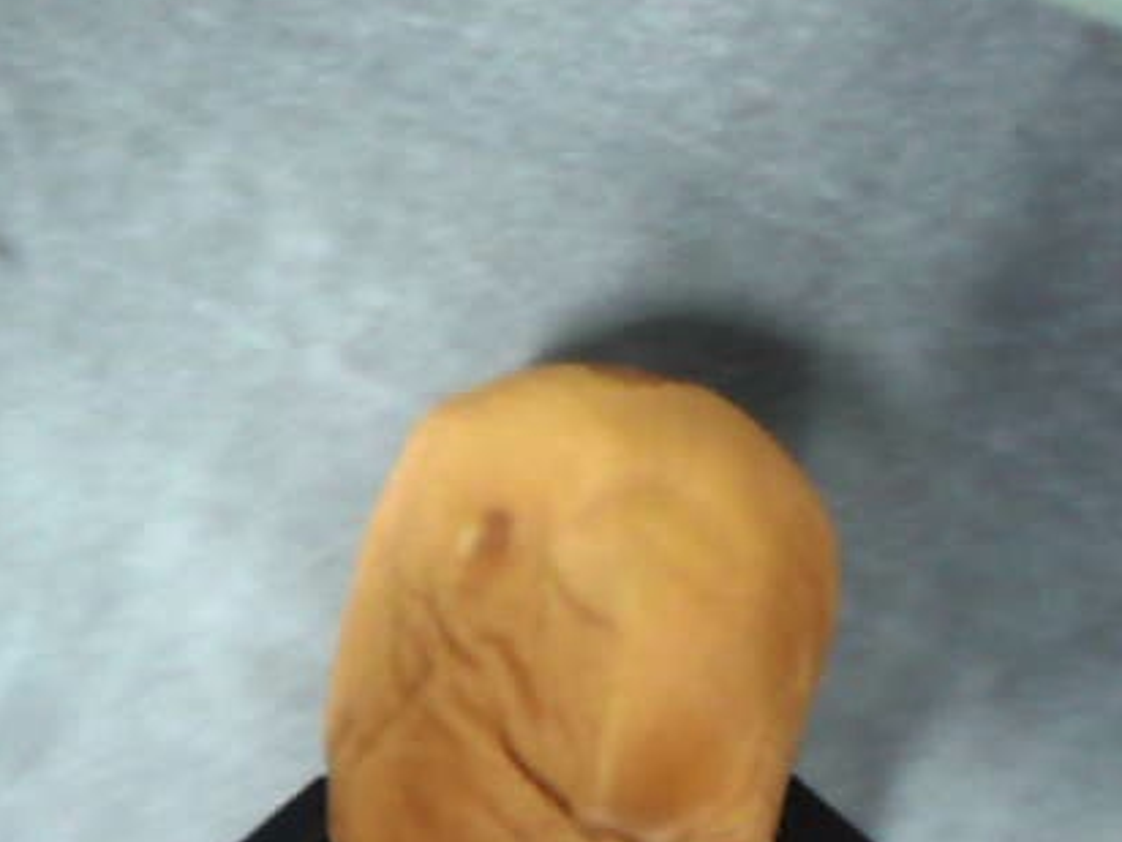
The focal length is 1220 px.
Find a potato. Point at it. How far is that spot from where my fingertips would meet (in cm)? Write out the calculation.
Where the fingertips would meet: pixel (546, 814), depth ≈ 12.3 cm
Potato: pixel (578, 769), depth ≈ 9.9 cm
Ahead = object depth - fingertip depth = 9.9 - 12.3 = -2.4 cm
Right of the fingertips ≈ 0.2 cm
Down from the fingertips ≈ -0.9 cm
Distance = √(ahead² + right² + down²) = √((-2.4)² + 0.2² + (-0.9)²) = 2.6 cm
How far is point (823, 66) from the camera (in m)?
0.135
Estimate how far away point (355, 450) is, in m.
0.150
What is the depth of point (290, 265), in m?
0.149
